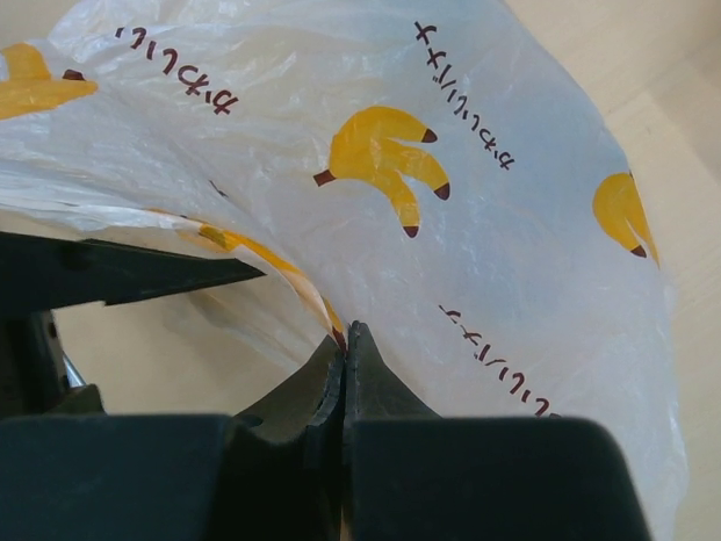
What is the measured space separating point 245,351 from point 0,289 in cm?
24.2

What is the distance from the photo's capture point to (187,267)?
0.476ft

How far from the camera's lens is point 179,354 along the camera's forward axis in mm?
351

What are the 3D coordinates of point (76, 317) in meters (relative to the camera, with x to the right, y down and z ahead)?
(-0.224, 0.037, 0.361)

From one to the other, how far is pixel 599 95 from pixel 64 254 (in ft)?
1.020

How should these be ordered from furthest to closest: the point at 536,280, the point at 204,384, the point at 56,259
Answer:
the point at 204,384
the point at 536,280
the point at 56,259

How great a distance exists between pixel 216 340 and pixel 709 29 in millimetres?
389

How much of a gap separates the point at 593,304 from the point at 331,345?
196 mm

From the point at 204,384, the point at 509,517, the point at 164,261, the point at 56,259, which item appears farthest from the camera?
the point at 204,384

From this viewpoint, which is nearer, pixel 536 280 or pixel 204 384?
pixel 536 280

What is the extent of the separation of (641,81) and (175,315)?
1.184ft

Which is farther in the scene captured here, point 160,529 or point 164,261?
point 164,261

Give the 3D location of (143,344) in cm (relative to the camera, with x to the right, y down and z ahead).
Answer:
(-16.8, 5.7, 35.5)

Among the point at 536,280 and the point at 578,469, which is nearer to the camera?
the point at 578,469

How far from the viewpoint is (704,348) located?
0.965ft

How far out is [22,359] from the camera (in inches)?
6.08

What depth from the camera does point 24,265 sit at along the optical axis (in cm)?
11.1

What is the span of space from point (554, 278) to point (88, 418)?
26.2 cm

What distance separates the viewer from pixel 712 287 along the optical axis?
291mm

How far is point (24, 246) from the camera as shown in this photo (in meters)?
0.111

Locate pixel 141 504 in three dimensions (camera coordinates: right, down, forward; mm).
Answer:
(-15, 16, 30)

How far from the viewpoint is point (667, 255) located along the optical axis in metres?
0.294

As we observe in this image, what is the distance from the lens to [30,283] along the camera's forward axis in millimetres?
112
